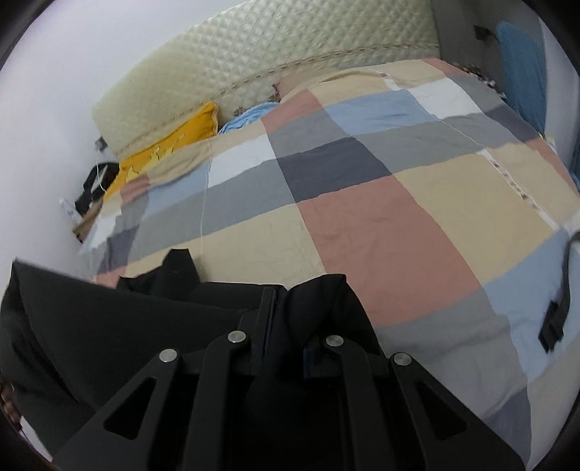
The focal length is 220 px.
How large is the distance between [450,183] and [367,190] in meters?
0.153

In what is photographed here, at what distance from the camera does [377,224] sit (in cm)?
29.6

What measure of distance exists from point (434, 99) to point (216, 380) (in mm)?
711

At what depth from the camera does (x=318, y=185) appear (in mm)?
386

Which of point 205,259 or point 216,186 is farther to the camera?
point 216,186

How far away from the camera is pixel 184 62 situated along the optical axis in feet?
2.109

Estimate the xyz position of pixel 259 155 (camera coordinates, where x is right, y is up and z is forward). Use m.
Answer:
(-0.069, 0.202, 0.517)

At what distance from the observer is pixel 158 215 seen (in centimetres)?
53.2

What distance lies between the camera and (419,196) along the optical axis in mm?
300

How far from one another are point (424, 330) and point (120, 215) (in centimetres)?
90.6

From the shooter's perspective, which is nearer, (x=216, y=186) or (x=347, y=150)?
(x=347, y=150)

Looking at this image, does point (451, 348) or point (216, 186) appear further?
point (216, 186)

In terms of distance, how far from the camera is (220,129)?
0.819 meters

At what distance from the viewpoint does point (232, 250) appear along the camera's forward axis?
35.9 centimetres

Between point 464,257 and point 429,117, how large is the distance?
1.346 feet

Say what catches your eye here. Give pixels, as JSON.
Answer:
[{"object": "black strap", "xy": [558, 308]}, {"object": "garment", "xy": [108, 319]}]

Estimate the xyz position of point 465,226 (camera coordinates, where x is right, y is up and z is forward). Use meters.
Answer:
(0.250, 0.017, 0.242)

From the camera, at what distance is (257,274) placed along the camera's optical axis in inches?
12.38
